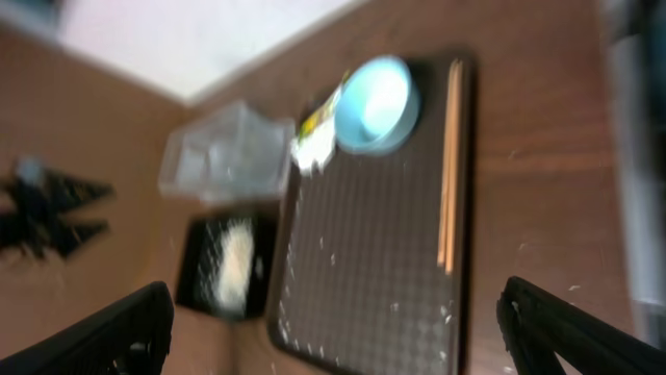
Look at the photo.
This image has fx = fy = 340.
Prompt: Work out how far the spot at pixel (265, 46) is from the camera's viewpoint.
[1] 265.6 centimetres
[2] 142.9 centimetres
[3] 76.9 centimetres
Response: [3]

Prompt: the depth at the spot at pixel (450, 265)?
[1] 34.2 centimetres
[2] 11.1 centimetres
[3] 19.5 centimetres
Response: [1]

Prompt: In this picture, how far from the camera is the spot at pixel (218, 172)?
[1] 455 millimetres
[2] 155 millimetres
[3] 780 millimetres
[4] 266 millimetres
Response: [3]

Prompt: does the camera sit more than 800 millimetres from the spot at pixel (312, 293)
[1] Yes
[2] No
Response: [2]

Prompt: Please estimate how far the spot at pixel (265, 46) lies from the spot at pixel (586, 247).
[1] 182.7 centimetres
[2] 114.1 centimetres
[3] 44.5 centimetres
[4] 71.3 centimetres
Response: [4]

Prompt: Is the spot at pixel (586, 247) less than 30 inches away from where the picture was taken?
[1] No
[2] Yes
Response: [2]

